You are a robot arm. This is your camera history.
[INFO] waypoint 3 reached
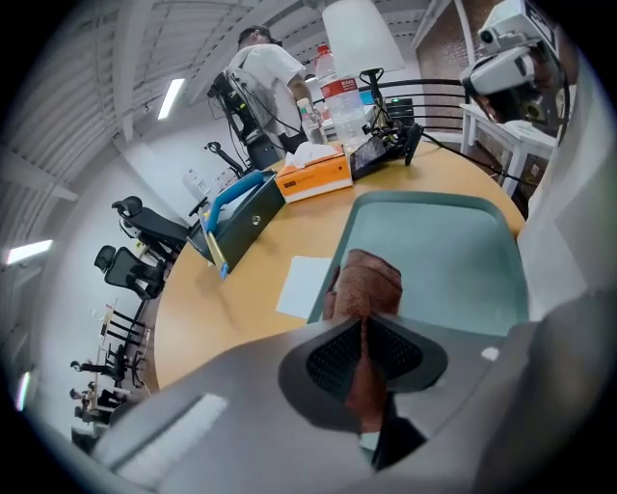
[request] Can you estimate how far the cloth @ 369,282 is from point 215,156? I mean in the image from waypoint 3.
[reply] 431.6 cm
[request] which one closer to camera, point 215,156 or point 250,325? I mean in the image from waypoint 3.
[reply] point 250,325
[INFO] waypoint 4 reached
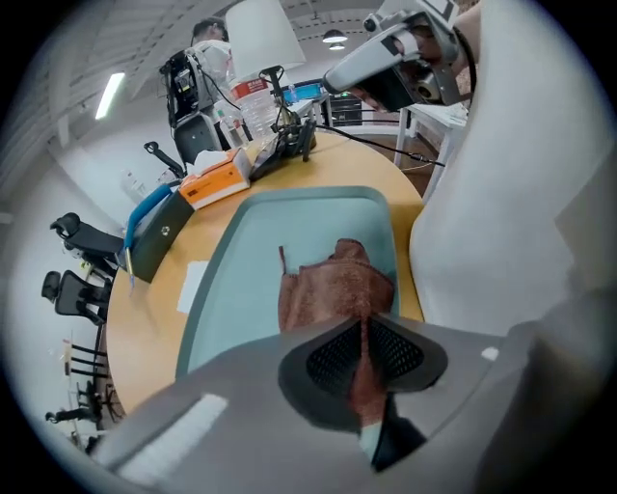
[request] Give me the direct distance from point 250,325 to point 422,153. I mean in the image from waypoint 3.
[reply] 51.7 cm
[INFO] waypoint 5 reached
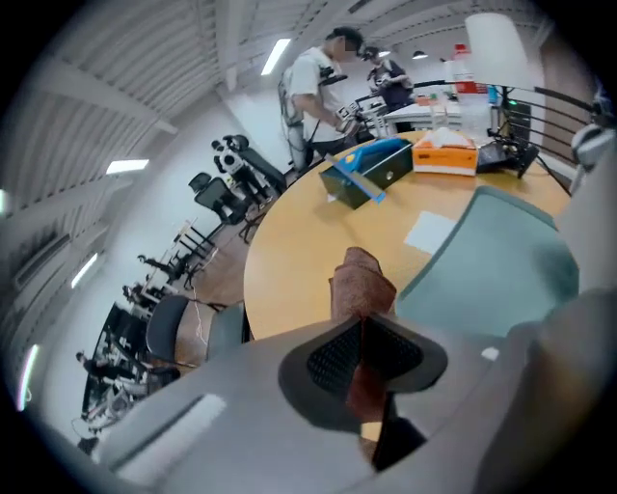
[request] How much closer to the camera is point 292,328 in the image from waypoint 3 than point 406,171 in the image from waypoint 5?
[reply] 16.2 cm
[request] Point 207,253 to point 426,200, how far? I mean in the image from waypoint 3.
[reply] 37.8 cm
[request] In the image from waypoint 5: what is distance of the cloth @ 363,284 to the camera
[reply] 12.2 cm
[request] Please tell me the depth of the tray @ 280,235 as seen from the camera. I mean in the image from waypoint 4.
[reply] 20.2 cm
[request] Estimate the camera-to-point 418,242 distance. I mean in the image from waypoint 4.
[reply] 12.8 cm
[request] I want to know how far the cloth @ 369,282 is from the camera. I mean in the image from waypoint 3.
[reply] 12.4 cm
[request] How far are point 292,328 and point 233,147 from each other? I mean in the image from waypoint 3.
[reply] 454.0 cm
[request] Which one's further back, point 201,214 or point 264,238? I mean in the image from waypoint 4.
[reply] point 201,214
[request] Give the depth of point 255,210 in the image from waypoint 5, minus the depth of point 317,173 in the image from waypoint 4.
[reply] 230.2 cm
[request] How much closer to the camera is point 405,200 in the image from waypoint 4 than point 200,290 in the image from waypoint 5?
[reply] 177.9 cm
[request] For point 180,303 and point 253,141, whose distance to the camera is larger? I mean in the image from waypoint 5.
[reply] point 253,141
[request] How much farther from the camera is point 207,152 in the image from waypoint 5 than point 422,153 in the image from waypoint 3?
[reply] 217.3 cm
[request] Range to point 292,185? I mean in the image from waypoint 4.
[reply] 26.4 cm
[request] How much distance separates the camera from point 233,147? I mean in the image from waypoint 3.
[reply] 317.6 cm
